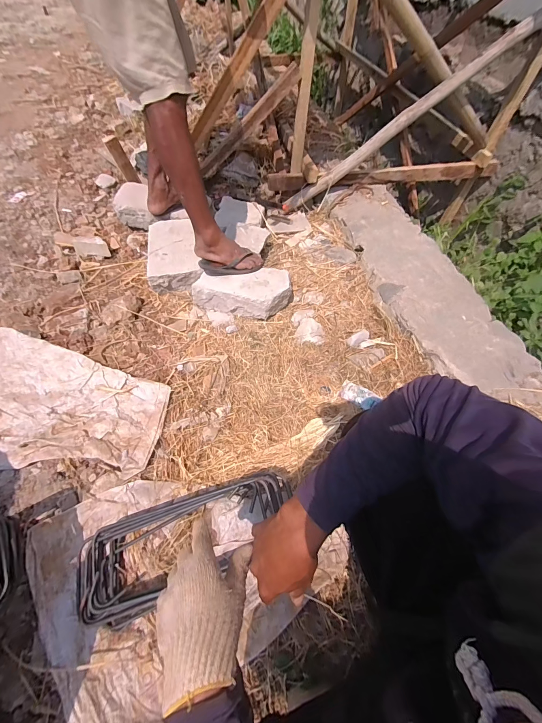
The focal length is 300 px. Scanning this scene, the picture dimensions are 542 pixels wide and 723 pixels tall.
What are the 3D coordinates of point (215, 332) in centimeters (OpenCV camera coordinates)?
(-18.9, -10.0, 101.4)

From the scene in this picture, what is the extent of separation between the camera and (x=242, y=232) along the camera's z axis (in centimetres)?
120.7

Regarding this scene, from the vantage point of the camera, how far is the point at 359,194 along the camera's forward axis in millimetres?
1481

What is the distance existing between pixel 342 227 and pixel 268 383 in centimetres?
88.8

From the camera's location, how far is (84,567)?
2.119 ft

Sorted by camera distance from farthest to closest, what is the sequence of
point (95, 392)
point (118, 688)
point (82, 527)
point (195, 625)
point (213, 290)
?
point (213, 290) > point (95, 392) > point (82, 527) > point (118, 688) > point (195, 625)

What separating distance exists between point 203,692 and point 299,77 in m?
1.747

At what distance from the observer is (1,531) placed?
1.893 ft

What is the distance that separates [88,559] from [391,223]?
5.094 ft

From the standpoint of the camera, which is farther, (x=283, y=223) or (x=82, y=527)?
(x=283, y=223)

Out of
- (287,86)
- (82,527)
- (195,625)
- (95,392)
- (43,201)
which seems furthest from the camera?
(43,201)

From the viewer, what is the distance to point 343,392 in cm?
85.0

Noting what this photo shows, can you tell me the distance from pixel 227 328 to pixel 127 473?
0.515 meters

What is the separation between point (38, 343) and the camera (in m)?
0.974

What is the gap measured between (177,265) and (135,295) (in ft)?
0.629

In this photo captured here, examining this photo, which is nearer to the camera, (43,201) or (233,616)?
(233,616)

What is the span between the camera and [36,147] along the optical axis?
6.272 ft

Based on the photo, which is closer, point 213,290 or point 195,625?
point 195,625

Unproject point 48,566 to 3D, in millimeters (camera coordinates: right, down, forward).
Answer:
(-483, 445, 657)

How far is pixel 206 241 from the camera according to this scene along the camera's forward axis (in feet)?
3.245

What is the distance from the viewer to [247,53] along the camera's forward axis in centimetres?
116.7

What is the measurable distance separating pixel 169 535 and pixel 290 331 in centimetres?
67.5

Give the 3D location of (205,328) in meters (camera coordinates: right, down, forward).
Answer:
(-0.224, -0.114, 1.029)
